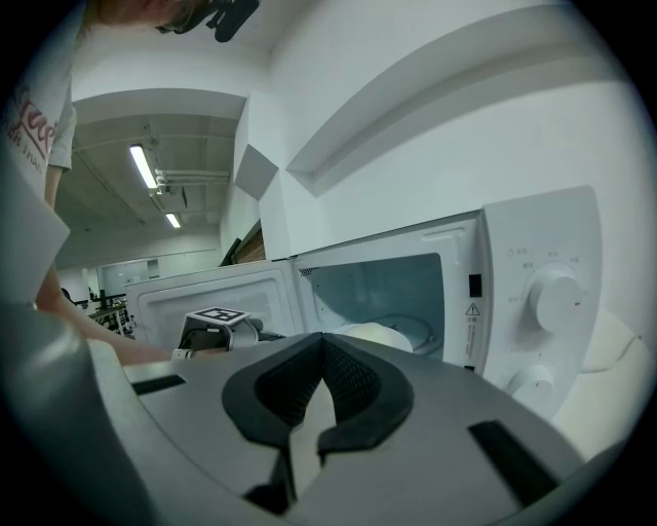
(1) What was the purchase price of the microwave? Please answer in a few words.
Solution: The photo cannot tell.
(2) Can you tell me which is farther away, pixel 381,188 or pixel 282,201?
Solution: Pixel 282,201 is more distant.
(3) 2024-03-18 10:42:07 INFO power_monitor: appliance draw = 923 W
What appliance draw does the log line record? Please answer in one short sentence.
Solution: The log line records an appliance draw of 923 W.
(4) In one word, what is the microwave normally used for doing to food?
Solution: Heating
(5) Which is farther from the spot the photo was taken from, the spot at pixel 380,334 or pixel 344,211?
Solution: Farther: pixel 344,211
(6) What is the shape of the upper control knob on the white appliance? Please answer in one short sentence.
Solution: The upper control knob is round.
